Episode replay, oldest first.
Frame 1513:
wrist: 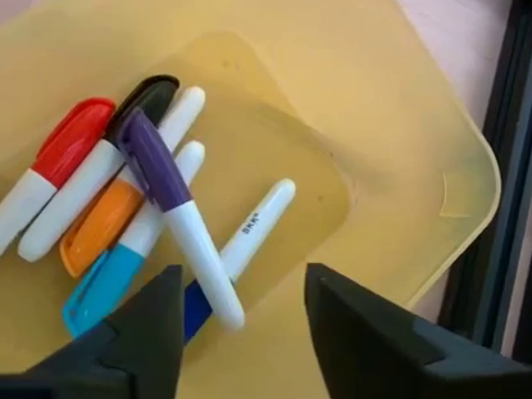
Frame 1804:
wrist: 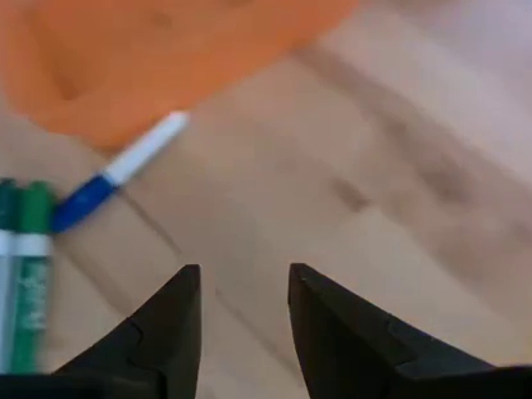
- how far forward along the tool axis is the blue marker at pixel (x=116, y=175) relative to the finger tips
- roughly 11.4 centimetres
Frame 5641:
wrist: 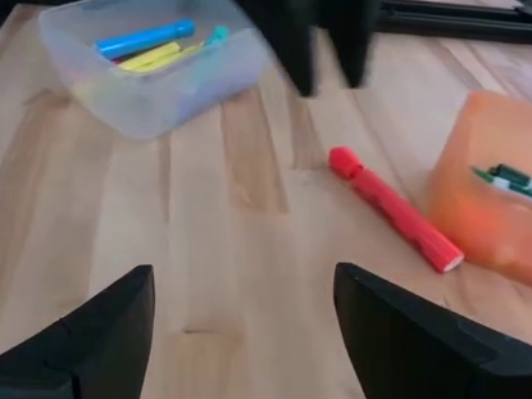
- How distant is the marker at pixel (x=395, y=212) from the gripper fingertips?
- roughly 22.2 centimetres
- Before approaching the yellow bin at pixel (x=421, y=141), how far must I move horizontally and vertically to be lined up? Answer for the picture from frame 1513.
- right by 9.7 centimetres, then up by 1.7 centimetres
